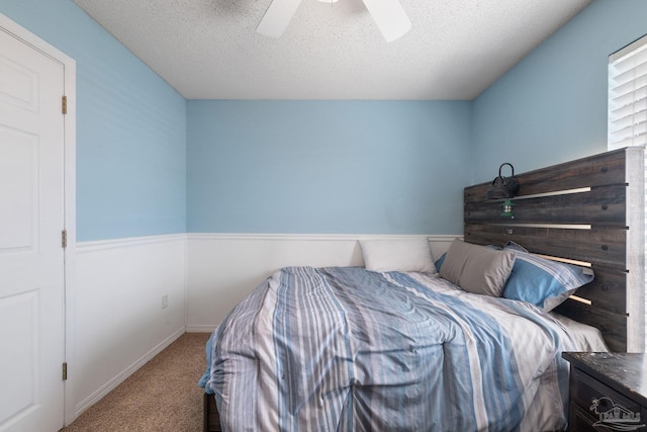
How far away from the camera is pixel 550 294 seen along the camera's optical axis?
1431mm

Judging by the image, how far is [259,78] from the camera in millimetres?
2352

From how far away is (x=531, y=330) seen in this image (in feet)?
4.11

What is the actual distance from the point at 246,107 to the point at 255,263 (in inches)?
65.4

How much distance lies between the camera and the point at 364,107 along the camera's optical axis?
2758 millimetres

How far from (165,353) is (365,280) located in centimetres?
189

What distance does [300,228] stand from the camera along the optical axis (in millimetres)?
2783

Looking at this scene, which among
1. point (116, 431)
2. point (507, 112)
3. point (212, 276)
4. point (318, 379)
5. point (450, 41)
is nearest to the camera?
point (318, 379)

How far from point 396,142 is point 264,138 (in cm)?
141

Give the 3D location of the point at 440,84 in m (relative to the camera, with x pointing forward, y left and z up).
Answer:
(2.43, -1.09, 1.23)

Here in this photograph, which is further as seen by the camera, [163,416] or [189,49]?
[189,49]

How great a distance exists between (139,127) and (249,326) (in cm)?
191

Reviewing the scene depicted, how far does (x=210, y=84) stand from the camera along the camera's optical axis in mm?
2469

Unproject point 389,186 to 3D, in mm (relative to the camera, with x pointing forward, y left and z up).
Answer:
(2770, -706, 312)

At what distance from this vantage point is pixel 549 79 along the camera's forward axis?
180cm

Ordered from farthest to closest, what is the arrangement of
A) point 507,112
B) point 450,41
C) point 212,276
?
point 212,276 → point 507,112 → point 450,41

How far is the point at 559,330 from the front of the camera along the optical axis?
4.14 feet

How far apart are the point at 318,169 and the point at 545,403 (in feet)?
7.66

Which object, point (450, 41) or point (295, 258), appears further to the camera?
point (295, 258)

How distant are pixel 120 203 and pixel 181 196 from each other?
2.61ft

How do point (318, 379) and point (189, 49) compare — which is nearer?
point (318, 379)

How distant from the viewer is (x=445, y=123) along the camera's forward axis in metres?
2.77

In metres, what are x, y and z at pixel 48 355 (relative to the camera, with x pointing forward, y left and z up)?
(1.43, 1.51, -0.77)
